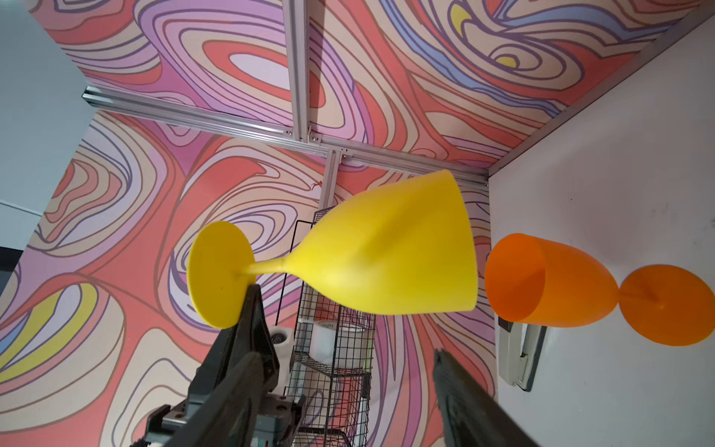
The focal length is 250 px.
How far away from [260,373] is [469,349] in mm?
576

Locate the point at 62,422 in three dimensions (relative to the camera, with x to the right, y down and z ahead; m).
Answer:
(-0.480, 0.318, 0.426)

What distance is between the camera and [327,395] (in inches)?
18.15

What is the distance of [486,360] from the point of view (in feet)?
1.764

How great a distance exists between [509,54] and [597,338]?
0.382 meters

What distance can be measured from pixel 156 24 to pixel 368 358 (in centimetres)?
62.0

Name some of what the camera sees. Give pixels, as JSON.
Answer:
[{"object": "yellow wine glass", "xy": [386, 255]}]

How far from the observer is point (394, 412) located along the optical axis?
0.488 meters

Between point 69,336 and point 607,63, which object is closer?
point 607,63

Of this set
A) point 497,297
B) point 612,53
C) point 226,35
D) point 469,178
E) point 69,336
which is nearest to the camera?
point 497,297

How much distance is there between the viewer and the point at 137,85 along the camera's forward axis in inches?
21.65

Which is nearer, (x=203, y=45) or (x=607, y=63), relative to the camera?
(x=607, y=63)

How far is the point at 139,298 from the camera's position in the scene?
49.0 cm

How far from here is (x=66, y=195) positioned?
0.525 metres

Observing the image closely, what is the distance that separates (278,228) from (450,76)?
0.429 meters

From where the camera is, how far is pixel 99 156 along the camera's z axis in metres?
0.556

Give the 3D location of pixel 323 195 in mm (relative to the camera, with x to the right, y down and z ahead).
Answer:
(-45, -58, 560)

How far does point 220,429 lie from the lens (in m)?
0.065
